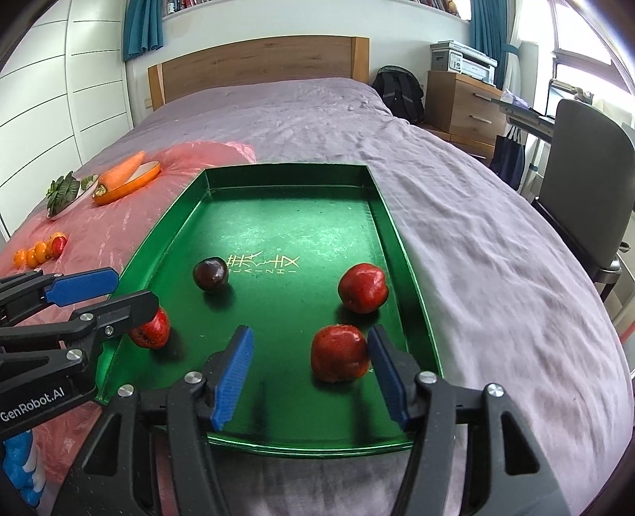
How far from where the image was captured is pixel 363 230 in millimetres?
238

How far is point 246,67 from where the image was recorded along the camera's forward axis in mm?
1166

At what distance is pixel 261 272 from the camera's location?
19.8 centimetres

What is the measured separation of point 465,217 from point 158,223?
1.073 feet

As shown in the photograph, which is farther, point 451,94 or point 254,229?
point 451,94

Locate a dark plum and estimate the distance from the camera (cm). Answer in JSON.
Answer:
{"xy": [210, 274], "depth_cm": 17.0}

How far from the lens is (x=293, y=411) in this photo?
0.394 feet

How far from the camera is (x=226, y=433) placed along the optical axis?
0.108 metres

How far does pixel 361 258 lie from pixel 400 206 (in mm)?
105

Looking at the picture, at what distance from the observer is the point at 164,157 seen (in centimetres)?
42.7

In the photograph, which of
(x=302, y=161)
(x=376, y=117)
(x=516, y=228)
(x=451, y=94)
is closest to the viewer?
(x=516, y=228)

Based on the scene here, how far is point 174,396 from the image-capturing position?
0.062 meters

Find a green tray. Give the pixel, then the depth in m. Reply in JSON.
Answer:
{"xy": [286, 214], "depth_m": 0.261}

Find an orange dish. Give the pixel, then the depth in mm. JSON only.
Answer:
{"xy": [127, 188], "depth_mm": 346}

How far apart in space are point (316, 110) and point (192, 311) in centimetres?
91.1

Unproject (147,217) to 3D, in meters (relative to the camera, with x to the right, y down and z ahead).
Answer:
(-0.210, -0.064, 0.262)

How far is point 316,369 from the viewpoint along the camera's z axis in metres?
0.125

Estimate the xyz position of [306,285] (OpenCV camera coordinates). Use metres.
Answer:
(-0.003, 0.014, 0.188)

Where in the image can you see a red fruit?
[59, 247]

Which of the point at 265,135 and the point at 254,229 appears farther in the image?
the point at 265,135

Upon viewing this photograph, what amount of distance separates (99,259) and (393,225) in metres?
0.308
